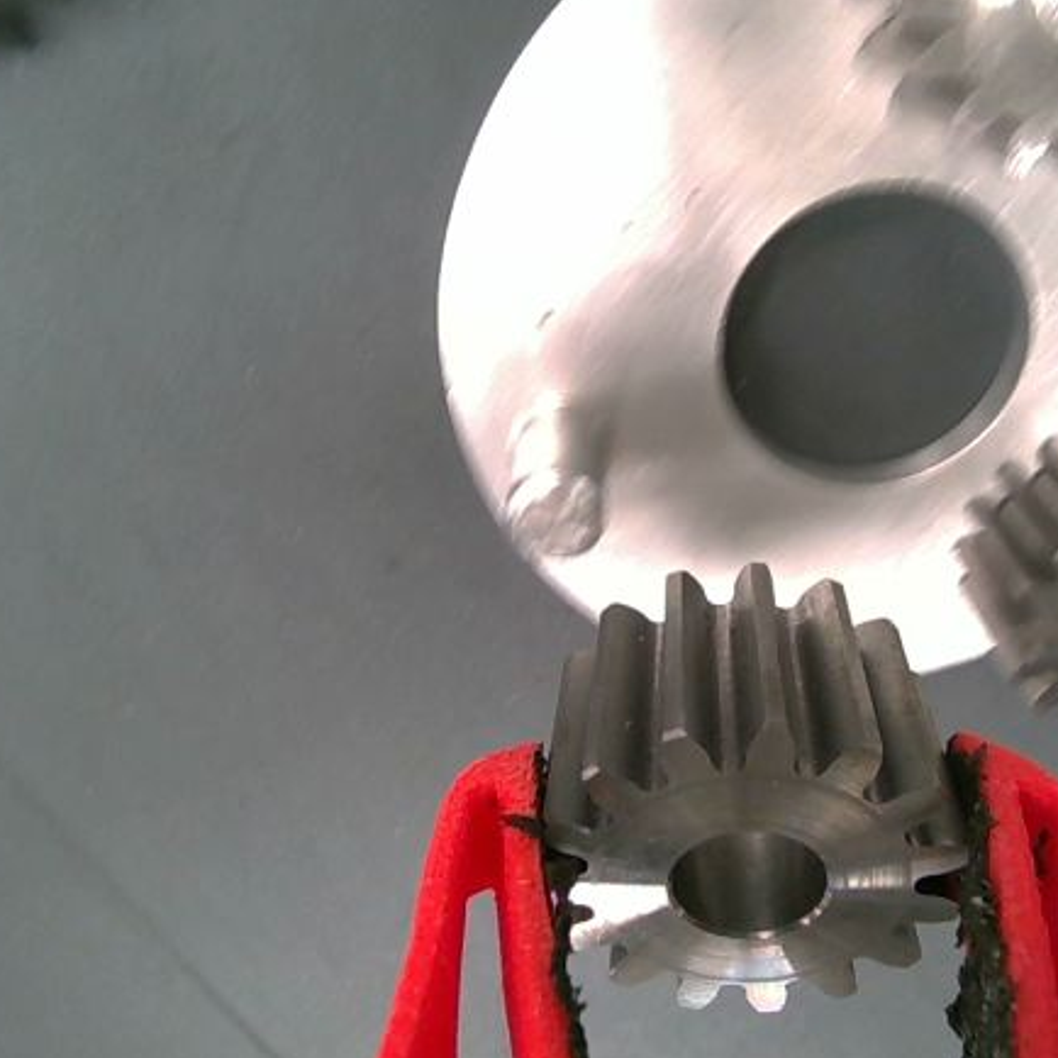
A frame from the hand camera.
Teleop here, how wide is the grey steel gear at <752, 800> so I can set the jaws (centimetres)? about 4 cm
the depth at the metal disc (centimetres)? about 13 cm
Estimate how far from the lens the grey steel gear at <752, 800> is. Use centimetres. about 8 cm
